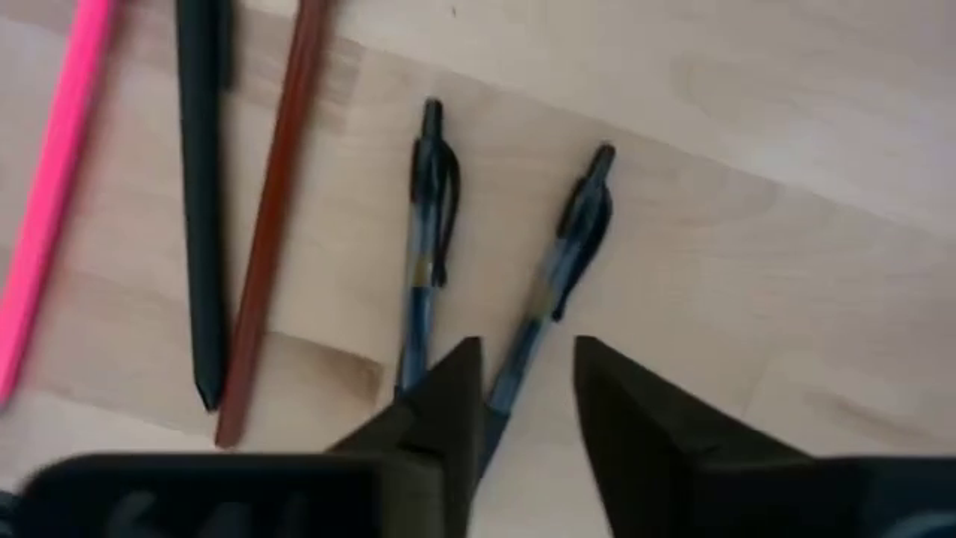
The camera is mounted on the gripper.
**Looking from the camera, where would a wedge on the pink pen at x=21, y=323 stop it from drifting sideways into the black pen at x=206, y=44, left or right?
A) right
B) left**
A

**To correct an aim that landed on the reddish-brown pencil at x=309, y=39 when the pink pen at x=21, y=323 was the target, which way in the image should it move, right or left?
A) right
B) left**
B

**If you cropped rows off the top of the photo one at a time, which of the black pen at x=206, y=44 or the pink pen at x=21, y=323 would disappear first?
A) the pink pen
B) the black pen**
B

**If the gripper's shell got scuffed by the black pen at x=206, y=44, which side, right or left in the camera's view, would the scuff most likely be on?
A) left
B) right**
A

